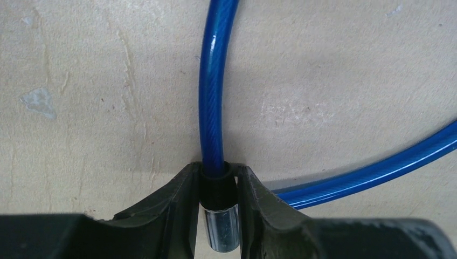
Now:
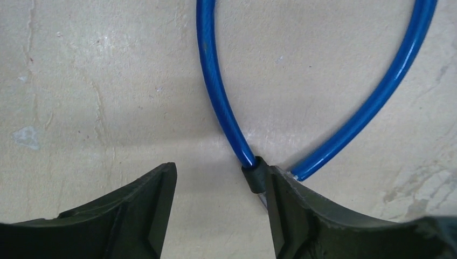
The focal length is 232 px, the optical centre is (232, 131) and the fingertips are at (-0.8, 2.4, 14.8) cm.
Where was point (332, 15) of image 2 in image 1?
out of view
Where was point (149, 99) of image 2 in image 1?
[195, 60]
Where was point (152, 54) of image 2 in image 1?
out of view
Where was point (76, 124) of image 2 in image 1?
[99, 90]
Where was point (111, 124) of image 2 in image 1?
[143, 93]
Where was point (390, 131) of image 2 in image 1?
out of view
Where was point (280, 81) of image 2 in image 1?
[387, 46]
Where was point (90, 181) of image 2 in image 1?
[116, 161]
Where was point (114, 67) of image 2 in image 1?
[150, 11]
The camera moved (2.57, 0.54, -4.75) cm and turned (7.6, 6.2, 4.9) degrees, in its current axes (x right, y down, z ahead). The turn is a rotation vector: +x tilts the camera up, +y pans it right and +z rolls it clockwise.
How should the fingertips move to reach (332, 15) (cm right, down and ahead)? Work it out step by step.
Same point in image 1: out of view, so can't triangulate
Depth by eye: about 16.7 cm
Right of the camera = (x - centre x) * depth / focal length = (332 - 232) * 16.7 / 232 = 7.2 cm
Down from the camera = (y - centre y) * depth / focal length = (15 - 131) * 16.7 / 232 = -8.3 cm
From the fingertips = (right, down, depth) - fingertips = (7.2, -8.3, 16.7) - (-0.8, 2.4, 14.8) = (8.0, -10.7, 1.9) cm
Is that point where the fingertips would close? no
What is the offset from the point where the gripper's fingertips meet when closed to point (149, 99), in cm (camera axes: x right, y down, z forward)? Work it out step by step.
Same point in image 1: (195, 60)
Lens distortion: small
With the camera's turn undone = (195, 60) rotated by (-7.6, -6.2, -4.9) degrees = (166, 96)
Shift in x = 166 - 149 = 17 px
Pixels from centre = 166 - 232 = -66 px
Depth = (focal length * move right - pixels from centre * move ahead) / shift = (232 * 2.57 - (-66) * (-4.75)) / 17 = (596.24 - 313.5) / 17 = 282.74 / 17 = 16.6 cm
Right of the camera = (x - centre x) * depth / focal length = (149 - 232) * 16.6 / 232 = -5.9 cm
Down from the camera = (y - centre y) * depth / focal length = (99 - 131) * 16.6 / 232 = -2.3 cm
From the fingertips = (right, down, depth) - fingertips = (-5.9, -2.3, 16.6) - (-0.8, 2.4, 14.8) = (-5.1, -4.7, 1.8) cm
Is that point where the fingertips would close? no
